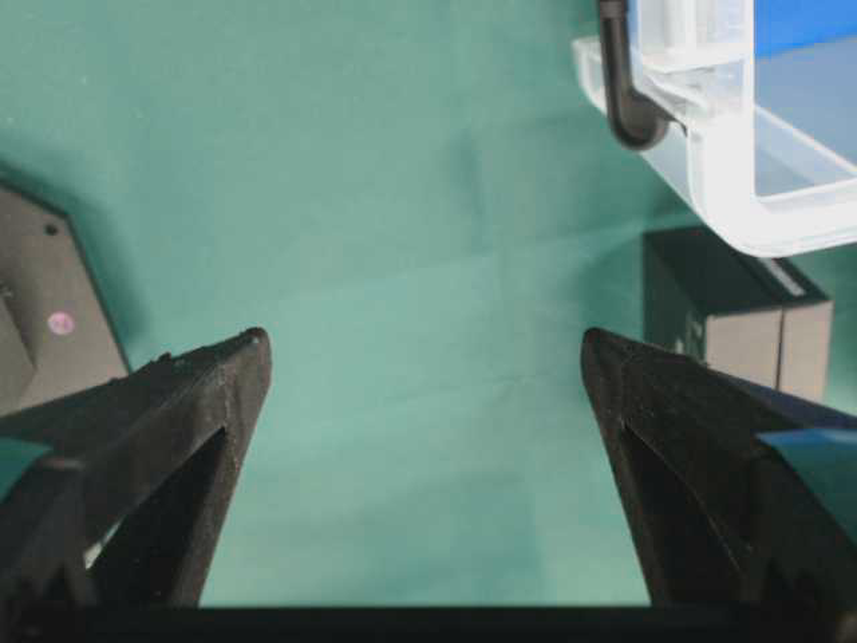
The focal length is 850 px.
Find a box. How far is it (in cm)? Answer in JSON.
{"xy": [742, 314], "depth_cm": 34.2}
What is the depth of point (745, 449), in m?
0.10
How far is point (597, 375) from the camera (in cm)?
15.0
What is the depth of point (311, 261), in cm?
40.6
